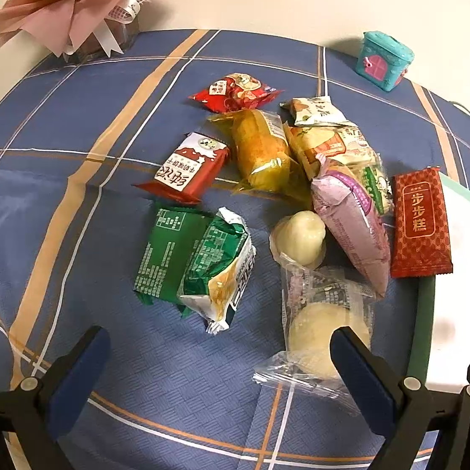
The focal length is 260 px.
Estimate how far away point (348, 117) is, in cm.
25.8
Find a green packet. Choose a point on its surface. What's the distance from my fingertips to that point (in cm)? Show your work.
Where the fingertips would meet: at (218, 321), depth ≈ 13.1 cm
Green packet: at (219, 270), depth ≈ 14.1 cm
Ahead = object depth - fingertip depth = 14.1 - 13.1 = 1.0 cm
Right of the fingertips ≈ 0.0 cm
Down from the fingertips ≈ -2.6 cm
Straight-line distance = √(ahead² + right² + down²) = √(1.0² + 0.0² + (-2.6)²) = 2.8 cm
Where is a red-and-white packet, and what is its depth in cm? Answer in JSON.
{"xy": [422, 251], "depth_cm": 17.0}
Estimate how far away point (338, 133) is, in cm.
19.8
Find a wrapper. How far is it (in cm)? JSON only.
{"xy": [343, 203], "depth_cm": 15.2}
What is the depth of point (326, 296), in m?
0.165
